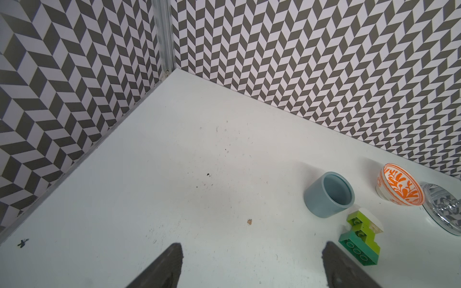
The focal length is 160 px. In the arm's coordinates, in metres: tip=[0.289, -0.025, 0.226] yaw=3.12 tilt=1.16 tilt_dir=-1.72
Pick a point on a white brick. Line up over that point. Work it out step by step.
White brick: pixel (376, 220)
Going straight down, the gripper lands at: (208, 274)
Gap right in the image ≈ 0.365 m
Gap up in the image ≈ 0.099 m
Image right, in the arm's axes = (cos(yaw), sin(yaw)) = (cos(3.12), sin(3.12)) = (-1.000, 0.022)
Image up, in the arm's axes = (-sin(yaw), cos(yaw)) = (-0.022, -1.000)
Move = gap right × image right + gap up × image up = 0.365 × (-1.000, 0.022) + 0.099 × (-0.022, -1.000) = (-0.367, -0.091) m
Target = tip + move = (0.289, -0.025) + (-0.367, -0.091) = (-0.078, -0.116) m
Length of the move = √((-0.367)² + (-0.091)²) = 0.378 m
Lined up to begin with (within 0.02 m)? 0.378 ≥ 0.02, so no
